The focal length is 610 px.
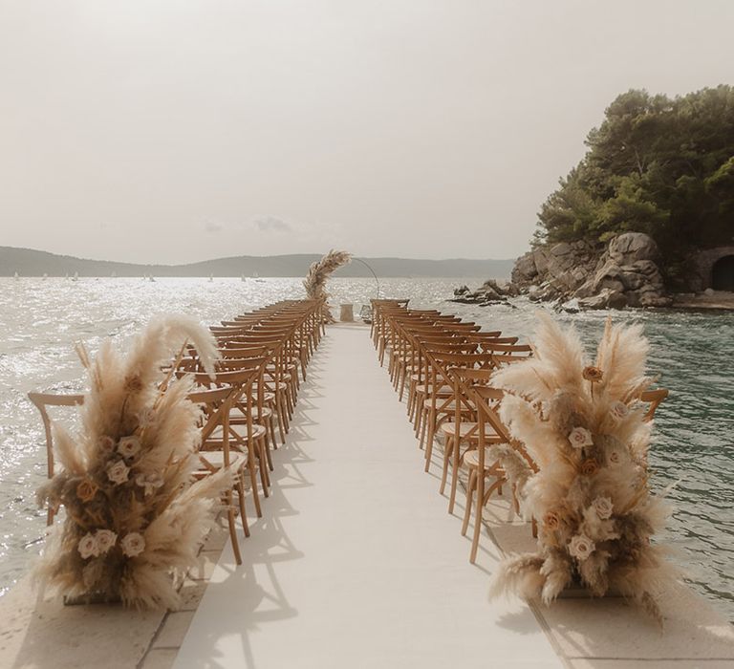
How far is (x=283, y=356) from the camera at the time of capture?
7.42m

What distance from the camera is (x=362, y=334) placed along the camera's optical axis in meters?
17.6

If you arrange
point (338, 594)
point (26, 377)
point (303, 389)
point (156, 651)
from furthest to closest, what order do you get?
point (26, 377) > point (303, 389) > point (338, 594) > point (156, 651)

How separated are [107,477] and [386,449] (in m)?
3.39

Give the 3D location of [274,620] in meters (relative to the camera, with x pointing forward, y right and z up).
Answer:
(2.81, -0.42, -1.32)

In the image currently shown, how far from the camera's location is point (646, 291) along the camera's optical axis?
44969 millimetres

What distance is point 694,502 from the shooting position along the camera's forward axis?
6852 millimetres

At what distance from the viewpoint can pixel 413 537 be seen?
12.4ft

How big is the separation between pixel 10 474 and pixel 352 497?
6.06 m

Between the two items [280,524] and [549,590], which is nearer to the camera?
[549,590]

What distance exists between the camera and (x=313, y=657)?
8.26 feet

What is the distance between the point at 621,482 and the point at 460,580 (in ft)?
3.29

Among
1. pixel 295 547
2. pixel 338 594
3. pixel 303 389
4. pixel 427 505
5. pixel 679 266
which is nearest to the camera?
pixel 338 594

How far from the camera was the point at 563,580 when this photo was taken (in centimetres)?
287

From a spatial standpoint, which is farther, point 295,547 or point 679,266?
point 679,266

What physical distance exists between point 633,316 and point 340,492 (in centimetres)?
3854

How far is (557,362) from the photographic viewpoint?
2.94m

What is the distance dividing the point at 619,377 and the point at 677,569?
0.93 meters

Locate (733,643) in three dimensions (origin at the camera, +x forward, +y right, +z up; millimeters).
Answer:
(2598, 1561, -1316)

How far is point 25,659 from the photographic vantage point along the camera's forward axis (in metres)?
2.45

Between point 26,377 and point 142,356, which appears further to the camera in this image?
point 26,377

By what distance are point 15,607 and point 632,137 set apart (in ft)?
189

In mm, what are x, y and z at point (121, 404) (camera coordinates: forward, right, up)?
(2816, -1132, -324)
